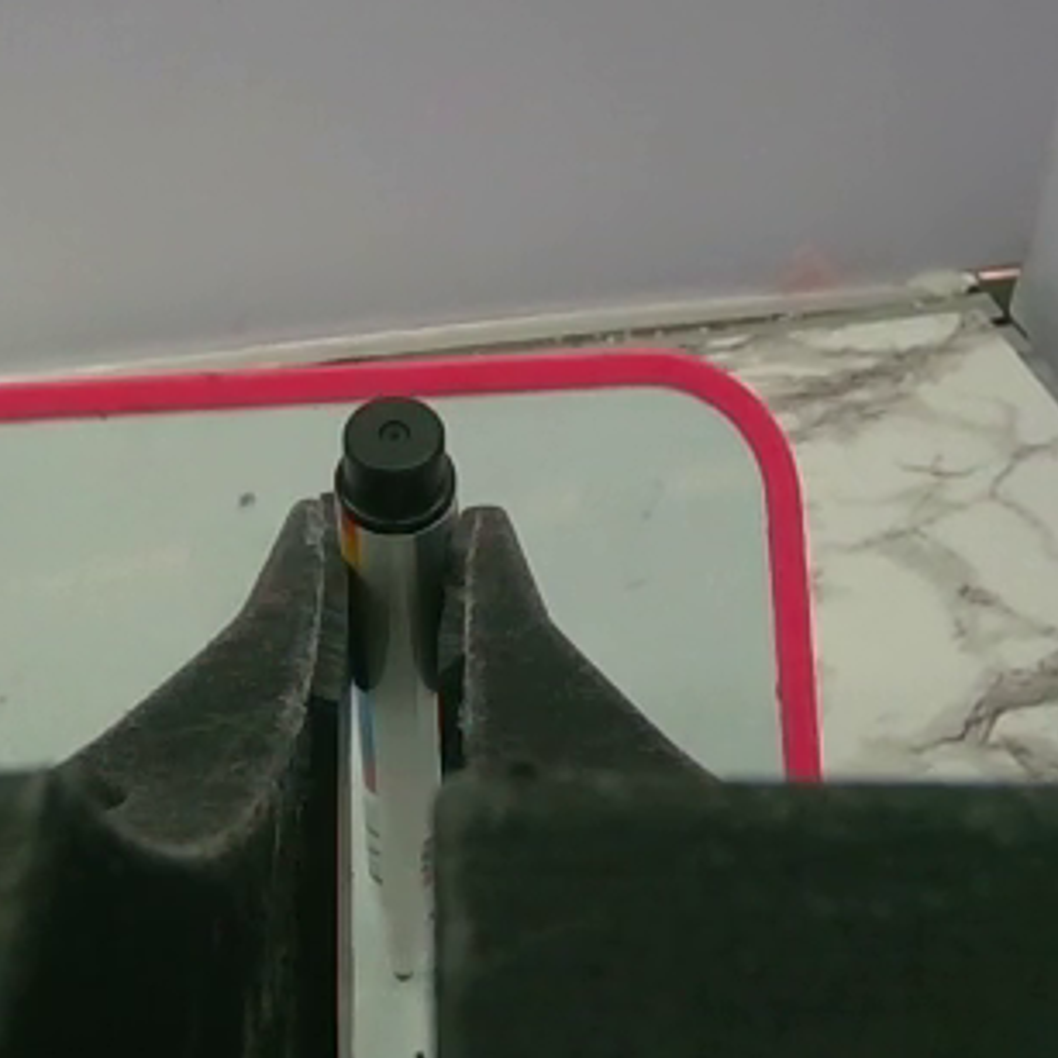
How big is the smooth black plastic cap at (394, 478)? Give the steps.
Real size ≈ 1.2 cm
Edge pixels: (394, 398), (394, 532)
Size in the image = 532 − 398 = 134 px
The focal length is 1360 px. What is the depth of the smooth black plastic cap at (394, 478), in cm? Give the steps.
Depth = focal length × real size / size in the image = 1360 × 1.2 / 134 = 12.2 cm
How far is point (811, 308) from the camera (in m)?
0.660
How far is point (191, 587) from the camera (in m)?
0.207
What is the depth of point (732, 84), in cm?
61.1
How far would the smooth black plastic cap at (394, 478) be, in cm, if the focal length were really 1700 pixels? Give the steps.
Depth = focal length × real size / size in the image = 1700 × 1.2 / 134 = 15.2 cm
